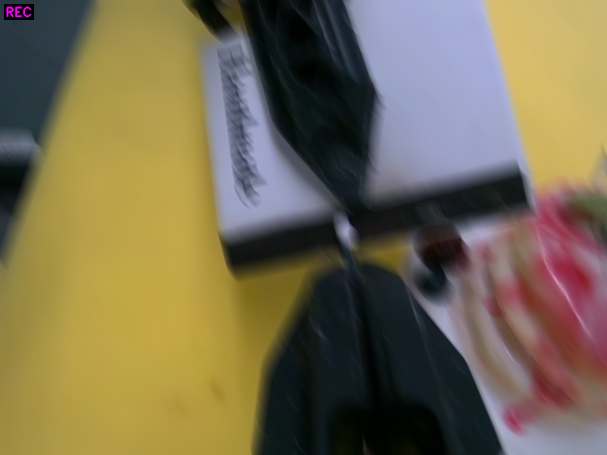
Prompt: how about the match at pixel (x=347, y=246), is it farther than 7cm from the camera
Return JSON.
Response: {"estimate": true}

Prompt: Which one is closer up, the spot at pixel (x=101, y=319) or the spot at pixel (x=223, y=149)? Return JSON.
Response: {"estimate": "spot at pixel (x=223, y=149)"}

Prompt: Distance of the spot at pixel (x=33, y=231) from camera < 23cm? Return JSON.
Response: {"estimate": true}

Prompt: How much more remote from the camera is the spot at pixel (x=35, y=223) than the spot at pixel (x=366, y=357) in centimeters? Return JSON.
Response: {"estimate_cm": 9.6}

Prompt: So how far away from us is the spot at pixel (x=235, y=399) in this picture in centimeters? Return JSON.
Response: {"estimate_cm": 14.8}

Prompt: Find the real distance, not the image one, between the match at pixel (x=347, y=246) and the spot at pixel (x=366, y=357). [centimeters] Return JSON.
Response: {"estimate_cm": 4.1}

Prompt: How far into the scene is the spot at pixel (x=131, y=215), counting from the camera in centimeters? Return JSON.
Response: {"estimate_cm": 17.4}

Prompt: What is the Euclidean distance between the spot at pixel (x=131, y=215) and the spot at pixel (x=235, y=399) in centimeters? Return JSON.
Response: {"estimate_cm": 8.6}

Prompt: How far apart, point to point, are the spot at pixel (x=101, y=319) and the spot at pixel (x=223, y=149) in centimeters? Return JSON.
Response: {"estimate_cm": 8.0}

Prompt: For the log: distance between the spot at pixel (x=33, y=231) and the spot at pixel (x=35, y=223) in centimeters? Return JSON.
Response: {"estimate_cm": 0.4}

